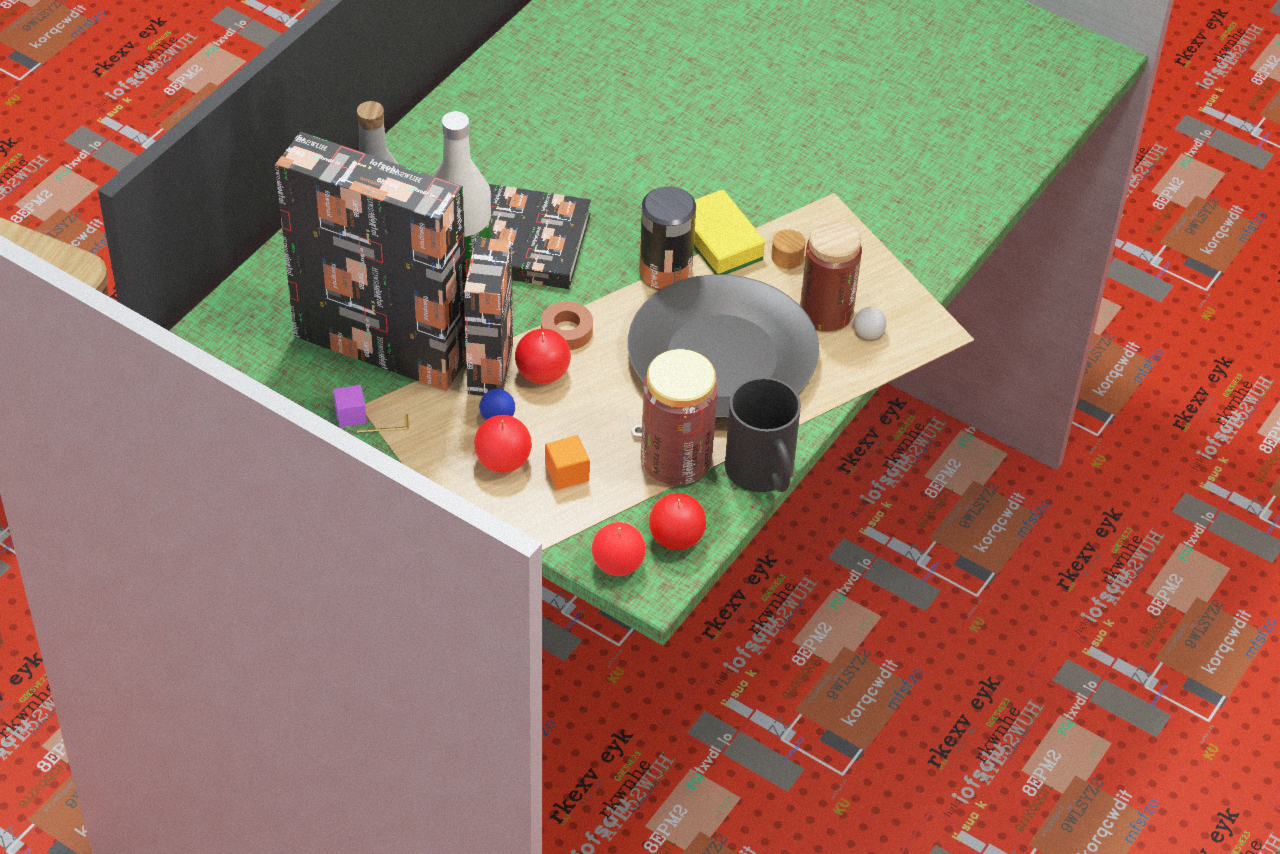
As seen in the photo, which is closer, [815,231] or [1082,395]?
[815,231]

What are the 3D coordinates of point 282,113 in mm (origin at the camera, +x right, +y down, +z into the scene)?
(-438, -384, 3199)

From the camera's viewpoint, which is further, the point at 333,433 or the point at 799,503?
the point at 799,503

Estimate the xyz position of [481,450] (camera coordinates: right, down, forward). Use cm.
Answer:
(-18.2, 2.7, 299.6)

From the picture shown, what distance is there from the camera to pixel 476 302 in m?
2.979

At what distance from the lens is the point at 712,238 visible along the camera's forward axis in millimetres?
3235

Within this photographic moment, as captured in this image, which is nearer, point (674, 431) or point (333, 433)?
point (333, 433)

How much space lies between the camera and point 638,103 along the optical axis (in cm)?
344.1

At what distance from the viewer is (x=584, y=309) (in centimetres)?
317.3

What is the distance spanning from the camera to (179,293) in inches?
125.50

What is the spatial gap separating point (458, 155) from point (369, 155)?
0.358 feet

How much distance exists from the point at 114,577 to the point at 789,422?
0.793m

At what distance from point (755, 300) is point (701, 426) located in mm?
301

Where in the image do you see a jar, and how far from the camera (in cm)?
(678, 417), 292.6 cm

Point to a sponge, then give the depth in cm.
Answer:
(725,235), 323.9 cm

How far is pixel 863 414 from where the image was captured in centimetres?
426.5

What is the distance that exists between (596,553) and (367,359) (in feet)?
1.359

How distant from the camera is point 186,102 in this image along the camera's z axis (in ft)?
15.399

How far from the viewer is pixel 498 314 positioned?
2.991 metres
